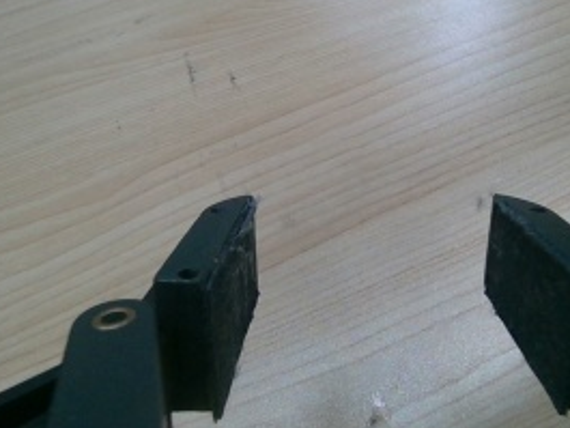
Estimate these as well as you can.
Query: How far back from the lens is the surface at column 35, row 35?
Result: 321 mm.
Query: Tell me the distance from the viewpoint to the surface at column 9, row 127.
Result: 266 mm.
Query: The surface at column 371, row 158 vs the surface at column 241, row 5: is the first one farther from the camera? (yes/no)
Result: No.
